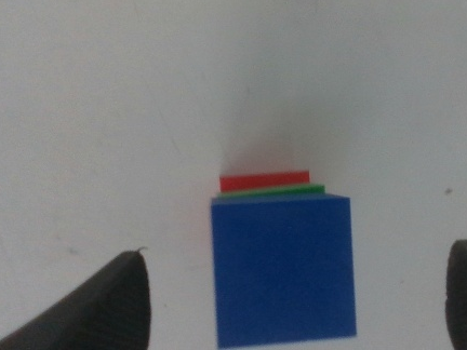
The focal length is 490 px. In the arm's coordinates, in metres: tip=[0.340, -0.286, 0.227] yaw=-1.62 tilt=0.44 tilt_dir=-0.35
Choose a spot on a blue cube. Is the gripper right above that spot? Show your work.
Blue cube: pixel (283, 269)
Going straight down, the gripper lands at: (276, 242)
Error right in the image ≈ 0.002 m
Error up in the image ≈ -0.010 m
Image right, in the arm's axes = (cos(yaw), sin(yaw)) = (cos(-1.62), sin(-1.62)) = (-0.049, -0.999)
Image up, in the arm's axes = (-sin(yaw), cos(yaw)) = (0.999, -0.049)
Move = error right × image right + error up × image up = 0.002 × (-0.049, -0.999) + (-0.010) × (0.999, -0.049) = (-0.010, -0.002) m
New position = tip + move = (0.340, -0.286) + (-0.010, -0.002) = (0.330, -0.288) m
Distance to move = √((-0.010)² + (-0.002)²) = 0.010 m
Lined up (within 0.02 m)? 0.010 < 0.02, so yes
